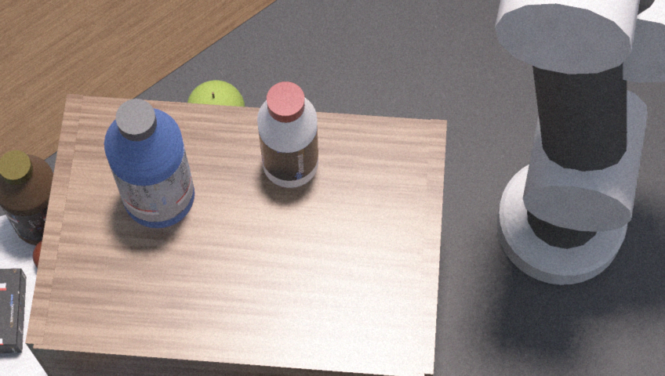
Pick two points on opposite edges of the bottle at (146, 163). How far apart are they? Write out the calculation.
True size: about 6.0 cm
Opposite edges: (112, 172), (186, 153)
Size in the image = sqrt((186 - 112)^2 + (172 - 153)^2) = 76 px
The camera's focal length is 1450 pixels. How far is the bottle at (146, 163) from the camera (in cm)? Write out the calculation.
Depth = focal length * true size / size in the image = 1450 * 6.0 / 76 = 114.5 cm
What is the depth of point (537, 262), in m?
1.416
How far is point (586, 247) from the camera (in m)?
1.422
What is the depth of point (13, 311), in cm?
140.5
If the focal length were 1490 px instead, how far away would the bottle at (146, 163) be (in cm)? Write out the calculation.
Depth = focal length * true size / size in the image = 1490 * 6.0 / 76 = 117.6 cm
